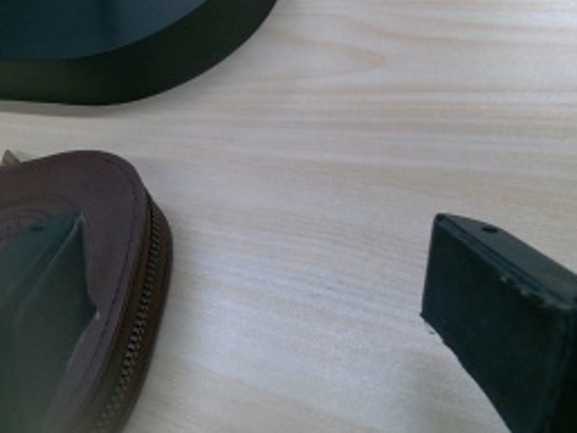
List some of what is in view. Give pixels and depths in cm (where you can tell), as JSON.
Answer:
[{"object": "pouch", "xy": [75, 212]}, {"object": "tray", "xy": [108, 52], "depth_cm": 19.0}]

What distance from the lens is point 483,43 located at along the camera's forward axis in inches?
7.56

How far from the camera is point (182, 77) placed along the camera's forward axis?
0.692 ft

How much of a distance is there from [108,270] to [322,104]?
103mm

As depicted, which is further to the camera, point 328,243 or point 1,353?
point 328,243

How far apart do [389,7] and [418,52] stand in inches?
1.21

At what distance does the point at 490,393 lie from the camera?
85 mm

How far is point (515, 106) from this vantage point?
17.5cm

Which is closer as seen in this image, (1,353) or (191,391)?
(1,353)

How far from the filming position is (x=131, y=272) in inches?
5.39

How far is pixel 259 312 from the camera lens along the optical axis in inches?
6.01

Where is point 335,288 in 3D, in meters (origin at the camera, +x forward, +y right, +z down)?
(0.153, 0.014, 0.022)

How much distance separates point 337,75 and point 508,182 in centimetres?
7.5

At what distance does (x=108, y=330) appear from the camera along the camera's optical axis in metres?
0.13

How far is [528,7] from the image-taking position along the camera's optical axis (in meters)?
0.20

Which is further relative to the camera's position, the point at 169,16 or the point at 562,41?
the point at 169,16

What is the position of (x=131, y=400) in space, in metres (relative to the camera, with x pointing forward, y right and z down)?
(0.138, -0.046, 0.054)

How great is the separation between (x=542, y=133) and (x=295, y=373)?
0.357ft
